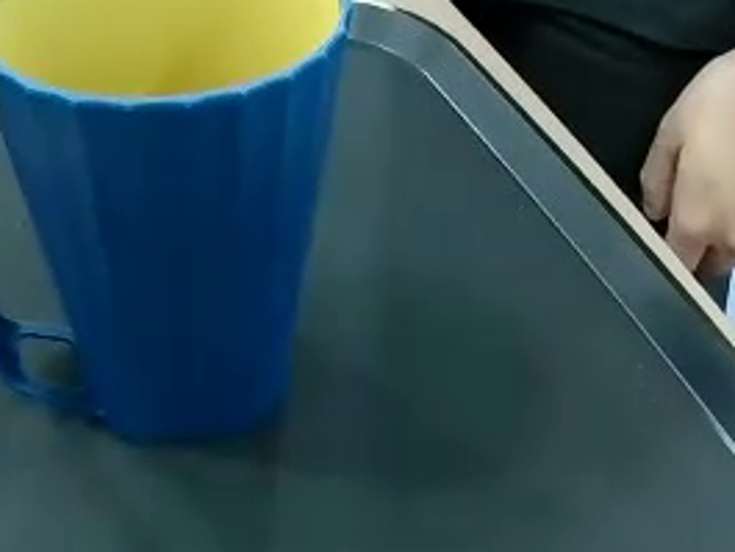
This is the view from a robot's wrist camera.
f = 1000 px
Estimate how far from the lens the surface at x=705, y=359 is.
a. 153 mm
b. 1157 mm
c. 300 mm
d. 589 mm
c
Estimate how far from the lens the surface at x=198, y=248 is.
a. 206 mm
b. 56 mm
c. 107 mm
a
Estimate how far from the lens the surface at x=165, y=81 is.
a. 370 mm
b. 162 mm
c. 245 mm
c
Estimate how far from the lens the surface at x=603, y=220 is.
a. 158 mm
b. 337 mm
b
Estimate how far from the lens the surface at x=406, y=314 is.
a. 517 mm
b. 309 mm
b
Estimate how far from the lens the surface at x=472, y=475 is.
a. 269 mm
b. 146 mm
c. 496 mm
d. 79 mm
a
